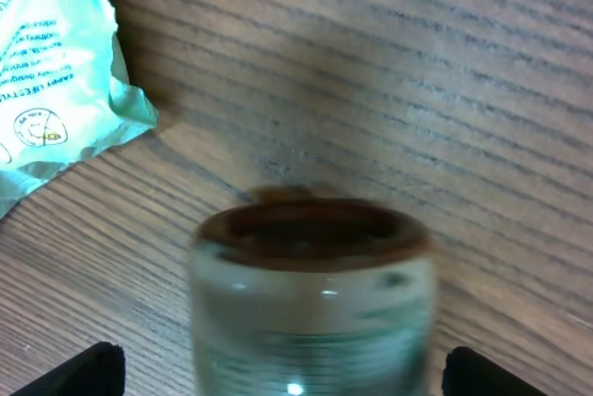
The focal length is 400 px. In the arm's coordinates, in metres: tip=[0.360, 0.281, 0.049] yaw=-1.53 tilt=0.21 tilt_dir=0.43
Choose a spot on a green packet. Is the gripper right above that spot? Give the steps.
Green packet: pixel (17, 100)
Spot straight below the gripper: (299, 278)
Gap right in the image ~ -0.072 m
Gap up in the image ~ 0.062 m
Image right, in the arm's axes = (cos(yaw), sin(yaw)) = (cos(-1.53), sin(-1.53)) = (0.041, -0.999)
Image up, in the arm's axes = (-sin(yaw), cos(yaw)) = (0.999, 0.041)
Move = gap right * image right + gap up * image up = -0.072 * (0.041, -0.999) + 0.062 * (0.999, 0.041) = (0.059, 0.074) m
Goal = tip + move = (0.360, 0.281) + (0.059, 0.074) = (0.419, 0.355) m
Length of the move = sqrt(0.059**2 + 0.074**2) = 0.095 m
Lined up (within 0.02 m)? 0.095 >= 0.02, so no
